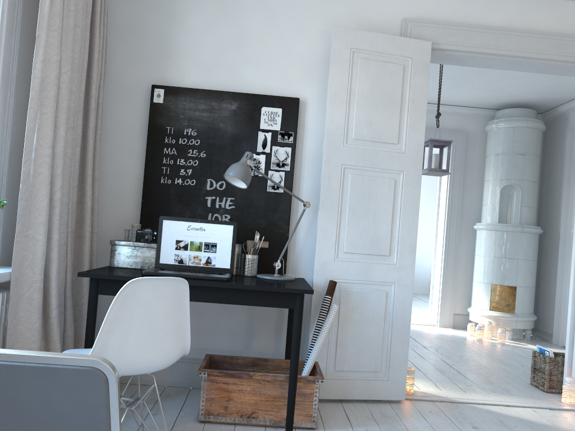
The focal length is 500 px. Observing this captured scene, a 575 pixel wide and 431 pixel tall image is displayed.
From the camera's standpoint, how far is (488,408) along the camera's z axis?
3225mm

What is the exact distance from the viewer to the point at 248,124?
10.5 feet

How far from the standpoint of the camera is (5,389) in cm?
83

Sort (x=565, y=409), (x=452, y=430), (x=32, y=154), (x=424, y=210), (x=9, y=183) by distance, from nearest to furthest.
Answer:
(x=32, y=154) → (x=9, y=183) → (x=452, y=430) → (x=565, y=409) → (x=424, y=210)

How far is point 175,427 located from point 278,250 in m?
1.20

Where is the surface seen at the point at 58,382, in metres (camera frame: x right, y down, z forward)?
(-0.38, 0.26, 0.83)

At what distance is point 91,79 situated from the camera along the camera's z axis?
2905mm

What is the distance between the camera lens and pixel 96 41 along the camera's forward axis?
9.57 ft

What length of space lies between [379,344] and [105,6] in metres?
2.72

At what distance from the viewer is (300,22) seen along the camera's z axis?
129 inches

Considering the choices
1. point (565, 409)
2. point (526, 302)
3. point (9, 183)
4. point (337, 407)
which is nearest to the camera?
point (9, 183)

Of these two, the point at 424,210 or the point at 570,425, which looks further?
the point at 424,210

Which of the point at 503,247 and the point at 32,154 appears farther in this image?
the point at 503,247

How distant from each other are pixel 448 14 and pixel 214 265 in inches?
89.0

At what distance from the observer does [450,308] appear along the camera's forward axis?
631 cm

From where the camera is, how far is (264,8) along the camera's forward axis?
3268 mm

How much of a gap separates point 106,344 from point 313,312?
1459 mm

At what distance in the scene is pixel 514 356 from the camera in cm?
493

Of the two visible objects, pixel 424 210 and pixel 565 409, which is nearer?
pixel 565 409

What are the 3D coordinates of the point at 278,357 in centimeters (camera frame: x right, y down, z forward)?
(-6, 86, 324)

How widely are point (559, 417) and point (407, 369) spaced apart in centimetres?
97

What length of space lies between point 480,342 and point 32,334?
15.2ft

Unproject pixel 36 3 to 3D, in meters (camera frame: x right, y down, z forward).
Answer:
(-1.36, -1.20, 2.70)
